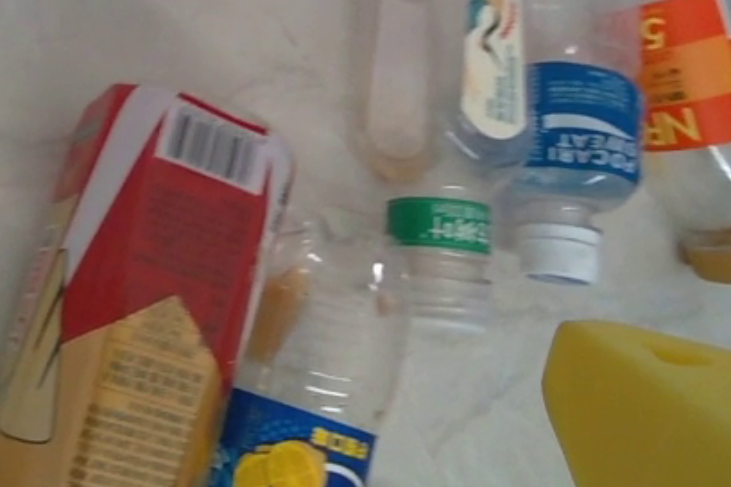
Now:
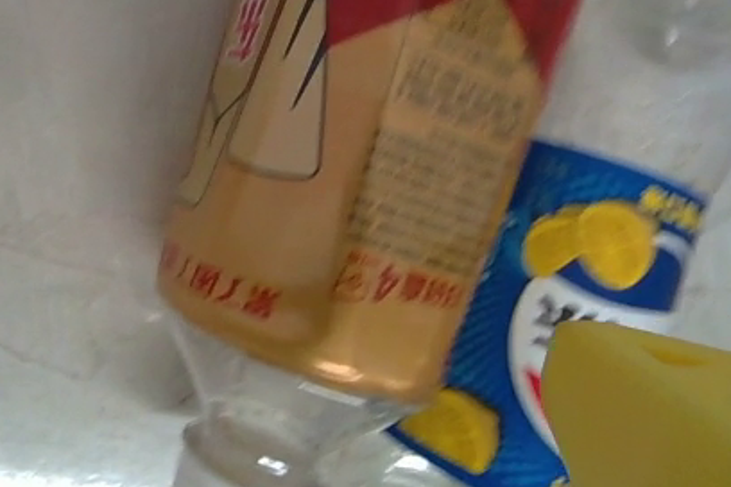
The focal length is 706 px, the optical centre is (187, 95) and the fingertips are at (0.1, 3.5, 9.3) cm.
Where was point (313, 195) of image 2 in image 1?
[47, 456]
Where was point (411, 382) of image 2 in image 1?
out of view
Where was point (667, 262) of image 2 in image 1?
[341, 484]
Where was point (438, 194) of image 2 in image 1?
[137, 450]
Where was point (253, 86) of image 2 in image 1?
[16, 369]
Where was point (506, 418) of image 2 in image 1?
out of view
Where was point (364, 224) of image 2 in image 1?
[80, 478]
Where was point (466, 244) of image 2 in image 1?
out of view
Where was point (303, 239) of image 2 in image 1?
out of view
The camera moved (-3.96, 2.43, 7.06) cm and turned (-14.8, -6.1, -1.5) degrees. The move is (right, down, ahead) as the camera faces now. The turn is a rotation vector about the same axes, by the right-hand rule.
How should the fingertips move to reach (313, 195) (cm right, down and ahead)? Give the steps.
Match in image 1: (47, 456)
Lens distortion: small
With the camera's turn undone = (47, 456) rotated by (14.8, 6.1, 1.5) degrees = (127, 243)
Parallax in x = 127 - 313 = -186 px
Pixels from centre = 127 - 187 = -60 px
Depth = (focal length · move right - pixels from centre · move ahead) / parallax = (706 · (-3.96) - (-60) · 7.06) / (-186) = (-2795.76 - (-423.6)) / (-186) = -2372.16 / (-186) = 12.8 cm
Right of the camera = (x - centre x) · depth / focal length = (313 - 187) · 12.8 / 706 = 2.3 cm
Down from the camera = (y - centre y) · depth / focal length = (195 - 95) · 12.8 / 706 = 1.8 cm
From the fingertips = (right, down, depth) - fingertips = (2.3, 1.8, 12.8) - (0.1, 3.5, 9.3) = (2.2, -1.7, 3.5) cm
Between the fingers? no
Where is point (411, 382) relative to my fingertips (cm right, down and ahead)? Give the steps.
Match in image 1: out of view, so can't triangulate
Estimated depth ≈ 12.7 cm
Right of the camera = (x - centre x) · depth / focal length = (411 - 187) · 12.7 / 706 = 4.0 cm
Down from the camera = (y - centre y) · depth / focal length = (382 - 95) · 12.7 / 706 = 5.2 cm
From the fingertips = (right, down, depth) - fingertips = (4.0, 5.2, 12.7) - (0.1, 3.5, 9.3) = (3.9, 1.7, 3.4) cm
Between the fingers? no
